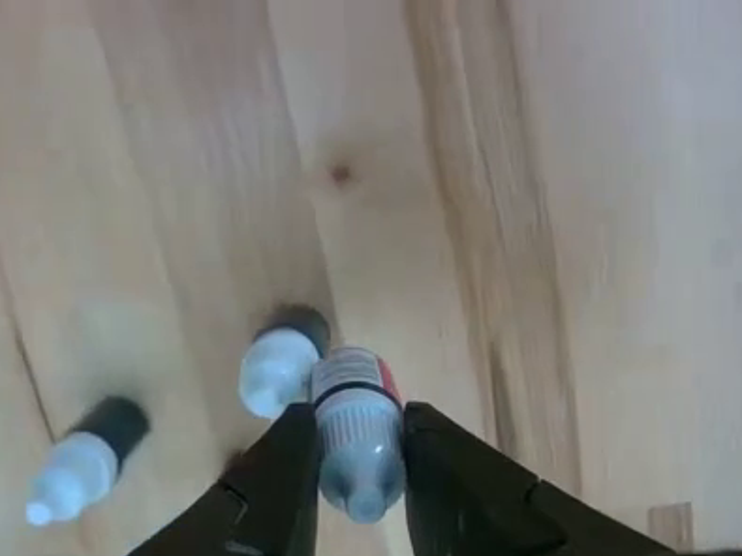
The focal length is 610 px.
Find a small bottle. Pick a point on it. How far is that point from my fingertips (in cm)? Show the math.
Where the fingertips would meet: at (371, 438), depth ≈ 10.9 cm
Small bottle: at (87, 457), depth ≈ 15.2 cm
Forward = object depth - fingertip depth = 15.2 - 10.9 = 4.3 cm
Right of the fingertips ≈ -6.7 cm
Down from the fingertips ≈ 1.2 cm
Total distance = √(forward² + right² + down²) = √(4.3² + (-6.7)² + 1.2²) = 8.1 cm
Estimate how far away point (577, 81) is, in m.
0.14
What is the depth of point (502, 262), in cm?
15.9
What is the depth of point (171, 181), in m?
0.16
